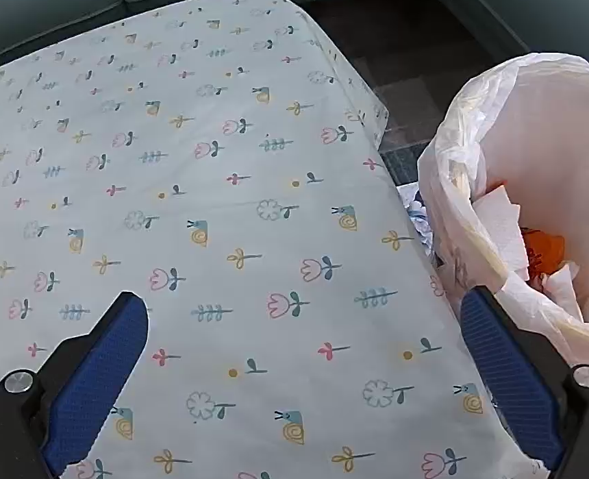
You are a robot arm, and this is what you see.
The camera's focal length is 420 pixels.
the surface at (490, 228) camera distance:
0.362 m
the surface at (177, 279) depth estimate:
0.265 m
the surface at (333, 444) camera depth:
0.209 m
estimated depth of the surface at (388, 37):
1.041 m
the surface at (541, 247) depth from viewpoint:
0.403 m
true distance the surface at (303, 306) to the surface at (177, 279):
0.083 m
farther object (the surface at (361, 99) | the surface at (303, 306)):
The surface at (361, 99)
